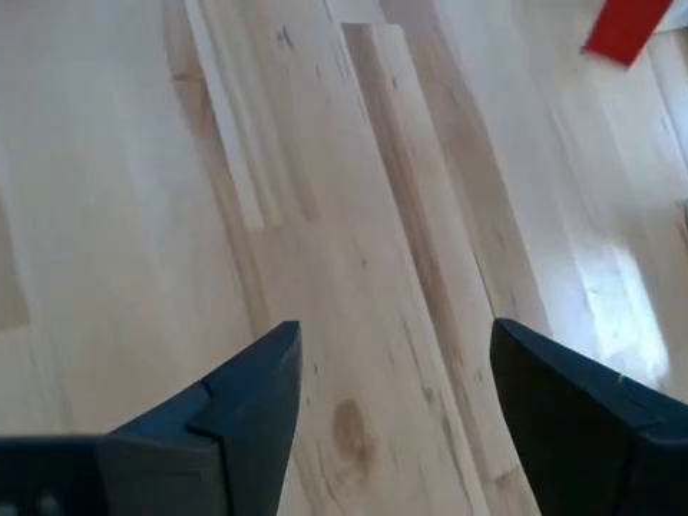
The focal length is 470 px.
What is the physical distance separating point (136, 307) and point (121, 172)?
61 mm

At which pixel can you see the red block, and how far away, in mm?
(625, 29), 230 mm

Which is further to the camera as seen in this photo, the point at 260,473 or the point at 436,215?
the point at 436,215

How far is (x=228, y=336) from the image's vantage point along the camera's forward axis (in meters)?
0.217

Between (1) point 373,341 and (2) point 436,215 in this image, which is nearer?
(1) point 373,341

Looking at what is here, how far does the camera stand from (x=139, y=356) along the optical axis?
20.0cm

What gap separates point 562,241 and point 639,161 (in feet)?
0.425

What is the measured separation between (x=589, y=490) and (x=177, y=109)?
0.740 ft

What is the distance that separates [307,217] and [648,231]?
28.9cm

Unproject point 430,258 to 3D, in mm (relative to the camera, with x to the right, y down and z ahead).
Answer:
(51, 0, 272)

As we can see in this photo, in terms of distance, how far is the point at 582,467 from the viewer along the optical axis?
0.069 metres

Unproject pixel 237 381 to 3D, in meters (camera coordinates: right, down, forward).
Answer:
(-0.017, 0.020, 0.075)

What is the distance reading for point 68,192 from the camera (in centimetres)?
20.1

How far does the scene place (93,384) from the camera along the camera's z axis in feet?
0.628

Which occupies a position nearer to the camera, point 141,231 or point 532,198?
point 141,231

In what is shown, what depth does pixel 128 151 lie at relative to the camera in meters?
0.214

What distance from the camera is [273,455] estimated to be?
0.082 metres

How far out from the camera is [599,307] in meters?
0.324
